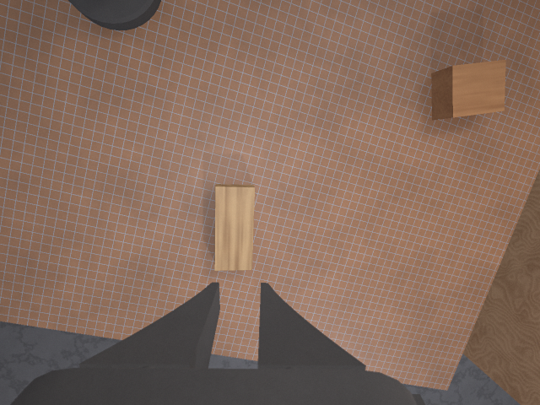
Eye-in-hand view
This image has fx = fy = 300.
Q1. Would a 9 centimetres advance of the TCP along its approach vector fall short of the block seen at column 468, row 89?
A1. yes

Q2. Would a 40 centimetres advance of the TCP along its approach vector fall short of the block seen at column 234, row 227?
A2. no

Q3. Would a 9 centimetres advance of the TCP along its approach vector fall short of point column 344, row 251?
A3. yes

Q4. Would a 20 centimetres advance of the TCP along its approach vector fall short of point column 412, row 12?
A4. yes

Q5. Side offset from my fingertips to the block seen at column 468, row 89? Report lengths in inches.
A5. right: 8.9 inches

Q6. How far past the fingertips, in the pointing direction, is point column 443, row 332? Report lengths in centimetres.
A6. 22.7 centimetres

